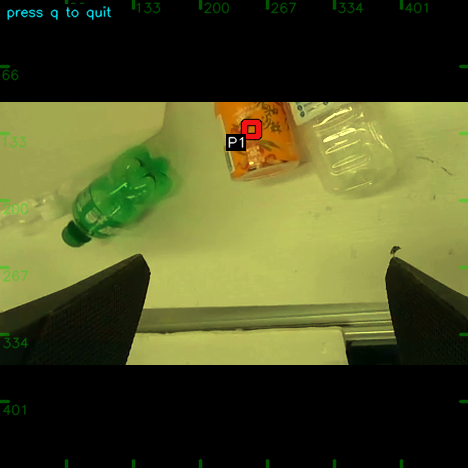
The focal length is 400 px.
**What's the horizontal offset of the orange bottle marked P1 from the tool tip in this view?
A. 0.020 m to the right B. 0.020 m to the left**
B

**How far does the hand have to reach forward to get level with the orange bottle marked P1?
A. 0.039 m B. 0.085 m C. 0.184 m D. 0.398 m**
C

